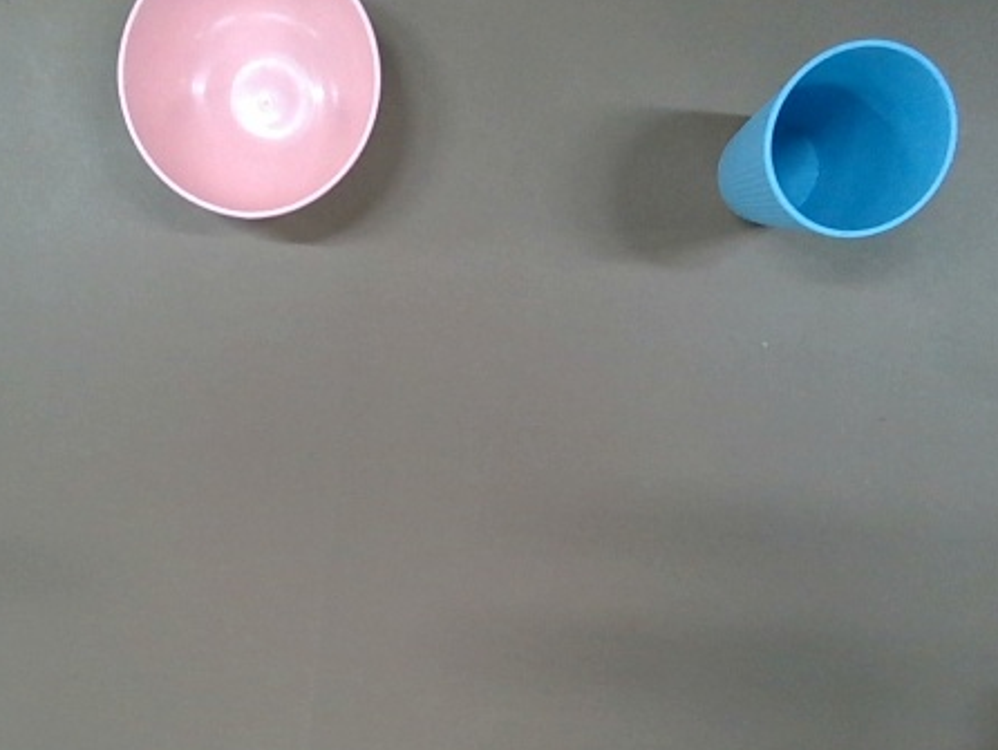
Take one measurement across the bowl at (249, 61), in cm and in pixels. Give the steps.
Physical size ≈ 13.4 cm
Opposite edges: (119, 77), (379, 77)
Apparent size = 379 − 119 = 260 px
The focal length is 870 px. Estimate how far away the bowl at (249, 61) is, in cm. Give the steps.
Depth = focal length × physical size ÷ apparent size = 870 × 13.4 ÷ 260 = 44.8 cm
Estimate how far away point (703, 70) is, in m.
0.475
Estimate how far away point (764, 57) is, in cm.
47.2
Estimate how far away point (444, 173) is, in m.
0.494
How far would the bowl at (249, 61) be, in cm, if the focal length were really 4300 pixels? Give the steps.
Depth = focal length × physical size ÷ apparent size = 4300 × 13.4 ÷ 260 = 221.6 cm
